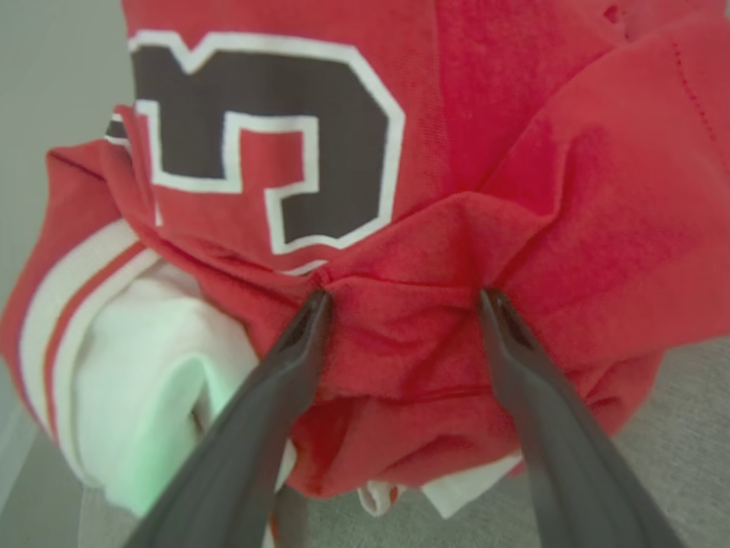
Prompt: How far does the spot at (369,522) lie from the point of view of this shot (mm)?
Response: The z-distance from the camera to the spot at (369,522) is 119 millimeters.

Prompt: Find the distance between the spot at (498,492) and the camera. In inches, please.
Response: The spot at (498,492) appears at a camera distance of 4.3 inches.

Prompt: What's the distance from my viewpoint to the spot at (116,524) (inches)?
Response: From the lens, the spot at (116,524) is about 6.0 inches away.

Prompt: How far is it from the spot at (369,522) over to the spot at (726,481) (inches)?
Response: distance from the spot at (369,522) to the spot at (726,481) is roughly 4.3 inches

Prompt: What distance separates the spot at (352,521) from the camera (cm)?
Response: Seen from the camera, the spot at (352,521) lies at a depth of 12.1 centimeters.

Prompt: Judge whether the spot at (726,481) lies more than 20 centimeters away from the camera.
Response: no

